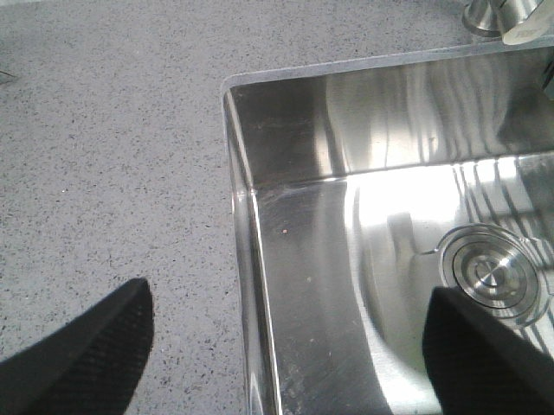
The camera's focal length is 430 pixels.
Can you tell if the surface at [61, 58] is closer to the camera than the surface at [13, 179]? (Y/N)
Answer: N
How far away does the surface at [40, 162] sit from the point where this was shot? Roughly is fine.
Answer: roughly 38cm
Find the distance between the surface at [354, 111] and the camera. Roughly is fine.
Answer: roughly 47cm
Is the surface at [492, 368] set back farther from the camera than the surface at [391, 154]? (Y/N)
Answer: N
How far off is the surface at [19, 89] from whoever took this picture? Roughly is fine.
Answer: roughly 43cm
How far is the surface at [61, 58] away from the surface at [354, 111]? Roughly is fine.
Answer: roughly 32cm
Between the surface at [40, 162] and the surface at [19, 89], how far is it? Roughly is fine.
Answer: roughly 11cm
